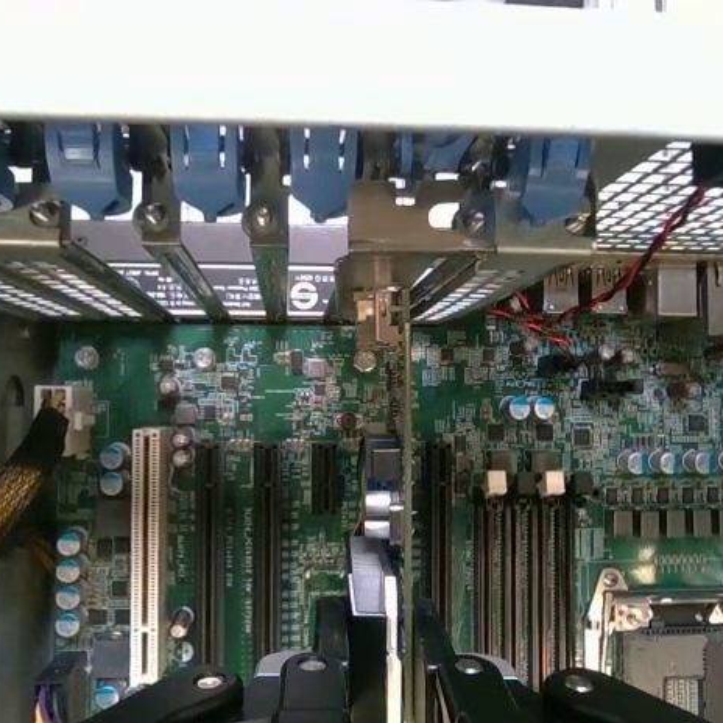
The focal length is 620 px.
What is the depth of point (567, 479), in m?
0.23
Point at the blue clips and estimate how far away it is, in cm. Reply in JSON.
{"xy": [206, 164], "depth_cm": 10.1}
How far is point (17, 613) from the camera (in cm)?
20.1
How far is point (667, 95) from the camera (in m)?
0.08
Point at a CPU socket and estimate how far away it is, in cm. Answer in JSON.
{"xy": [681, 631], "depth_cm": 22.9}
